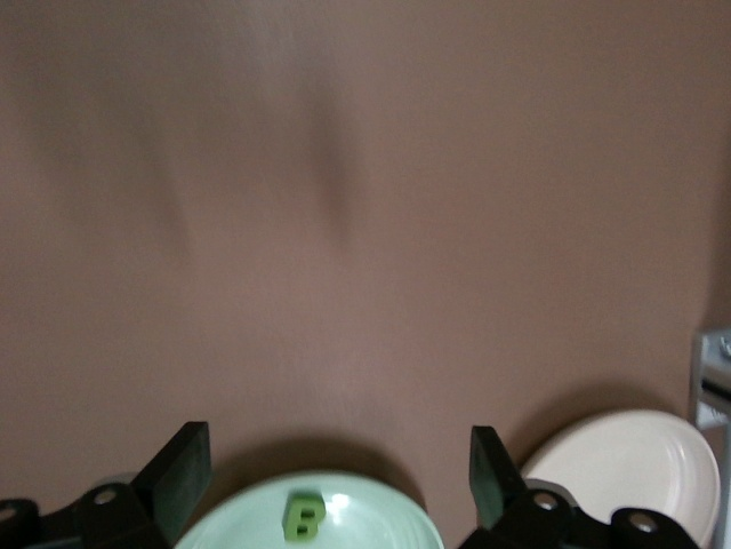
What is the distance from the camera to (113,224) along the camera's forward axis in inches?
9.42

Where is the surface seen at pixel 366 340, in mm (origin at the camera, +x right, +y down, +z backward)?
(-2, 40, -292)

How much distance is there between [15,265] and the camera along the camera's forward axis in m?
0.232

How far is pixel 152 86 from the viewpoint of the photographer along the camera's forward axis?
0.229 m

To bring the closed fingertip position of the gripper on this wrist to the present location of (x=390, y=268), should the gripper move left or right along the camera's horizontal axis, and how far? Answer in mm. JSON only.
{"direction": "right", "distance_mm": 24}

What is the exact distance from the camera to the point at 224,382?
0.275 meters

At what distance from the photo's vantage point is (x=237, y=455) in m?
0.288

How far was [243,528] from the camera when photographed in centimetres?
29.6

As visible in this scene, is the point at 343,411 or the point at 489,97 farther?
the point at 343,411

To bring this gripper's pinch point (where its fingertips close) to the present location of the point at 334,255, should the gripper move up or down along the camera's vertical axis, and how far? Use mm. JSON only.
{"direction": "up", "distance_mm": 77}

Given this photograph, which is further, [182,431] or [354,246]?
[354,246]

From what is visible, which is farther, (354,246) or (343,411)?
(343,411)

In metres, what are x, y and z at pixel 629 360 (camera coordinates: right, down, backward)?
(0.209, 0.065, -0.352)

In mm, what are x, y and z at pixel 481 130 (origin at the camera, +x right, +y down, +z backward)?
(71, -94, -279)

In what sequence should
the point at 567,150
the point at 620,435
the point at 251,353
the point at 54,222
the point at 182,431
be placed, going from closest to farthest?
the point at 182,431, the point at 54,222, the point at 251,353, the point at 567,150, the point at 620,435

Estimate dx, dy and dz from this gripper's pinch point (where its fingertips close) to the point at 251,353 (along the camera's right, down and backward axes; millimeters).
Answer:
(-63, -16, -111)

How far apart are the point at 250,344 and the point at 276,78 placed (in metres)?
0.156

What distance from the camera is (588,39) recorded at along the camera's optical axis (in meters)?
0.282

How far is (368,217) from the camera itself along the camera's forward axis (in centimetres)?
27.4

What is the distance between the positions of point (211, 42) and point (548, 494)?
25.0 centimetres

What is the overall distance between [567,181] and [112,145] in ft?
0.918

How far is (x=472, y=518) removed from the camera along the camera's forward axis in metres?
0.349

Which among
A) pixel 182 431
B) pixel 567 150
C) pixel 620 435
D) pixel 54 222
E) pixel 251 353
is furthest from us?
pixel 620 435

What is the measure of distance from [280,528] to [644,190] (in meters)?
0.353

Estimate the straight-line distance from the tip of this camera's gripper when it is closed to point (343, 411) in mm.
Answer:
138

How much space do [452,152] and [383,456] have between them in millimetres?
214

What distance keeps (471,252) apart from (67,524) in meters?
0.250
